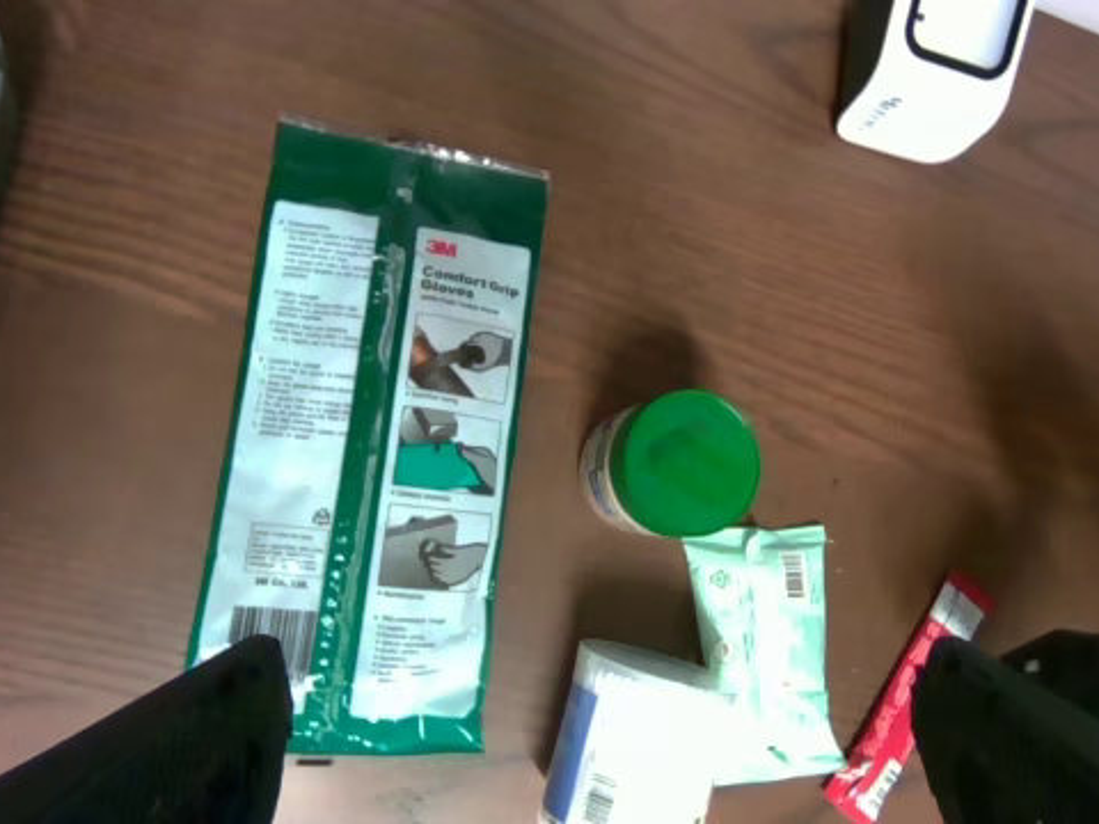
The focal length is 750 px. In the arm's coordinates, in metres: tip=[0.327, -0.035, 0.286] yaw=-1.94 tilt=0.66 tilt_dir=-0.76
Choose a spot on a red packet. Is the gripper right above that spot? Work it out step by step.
Red packet: pixel (857, 788)
Spot straight below the gripper: (431, 564)
Gap right in the image ≈ 0.242 m
Gap up in the image ≈ -0.126 m
Image right, in the arm's axes = (cos(yaw), sin(yaw)) = (cos(-1.94), sin(-1.94)) = (-0.361, -0.933)
Image up, in the arm's axes = (-sin(yaw), cos(yaw)) = (0.933, -0.361)
Move = gap right · image right + gap up · image up = 0.242 · (-0.361, -0.933) + (-0.126) · (0.933, -0.361) = (-0.205, -0.180) m
Target = tip + move = (0.327, -0.035) + (-0.205, -0.180) = (0.122, -0.215) m
Distance to move = √((-0.205)² + (-0.180)²) = 0.273 m
Lined up (within 0.02 m)? 0.273 ≥ 0.02, so no
